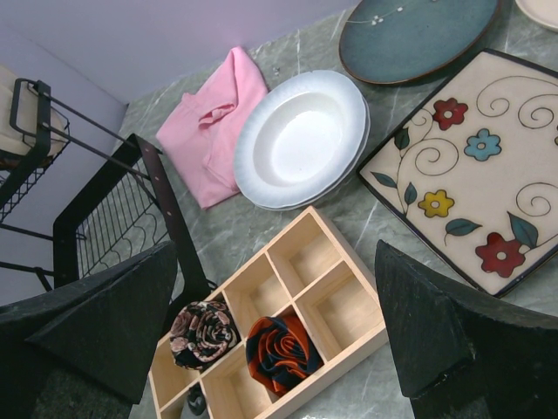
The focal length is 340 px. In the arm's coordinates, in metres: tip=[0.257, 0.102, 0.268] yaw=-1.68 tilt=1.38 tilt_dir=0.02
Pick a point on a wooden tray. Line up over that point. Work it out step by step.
Wooden tray: at (293, 285)
Going straight down, the gripper lands at: (423, 322)
Error right in the picture ~ -0.131 m
Error up in the picture ~ 0.047 m
Picture right, in the arm's axes = (cos(yaw), sin(yaw)) = (cos(-1.68), sin(-1.68)) = (-0.109, -0.994)
Picture up, in the arm's axes = (-sin(yaw), cos(yaw)) = (0.994, -0.109)
Move = error right * picture right + error up * picture up = -0.131 * (-0.109, -0.994) + 0.047 * (0.994, -0.109) = (0.061, 0.125) m
New position = tip + move = (0.257, 0.102) + (0.061, 0.125) = (0.318, 0.227) m
Distance to move = sqrt(0.061**2 + 0.125**2) = 0.139 m
Lined up to begin with (within 0.02 m)? 0.139 >= 0.02, so no
